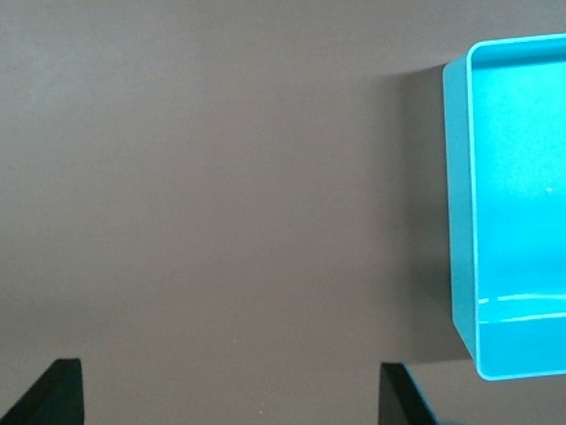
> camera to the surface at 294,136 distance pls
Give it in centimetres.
55.5 centimeters
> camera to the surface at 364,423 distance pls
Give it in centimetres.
62.5 centimeters
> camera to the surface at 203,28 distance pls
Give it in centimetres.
53.1 centimeters
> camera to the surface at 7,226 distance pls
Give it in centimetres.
57.4 centimeters
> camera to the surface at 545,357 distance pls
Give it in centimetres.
51.4 centimeters
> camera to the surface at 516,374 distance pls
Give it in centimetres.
48.9 centimeters
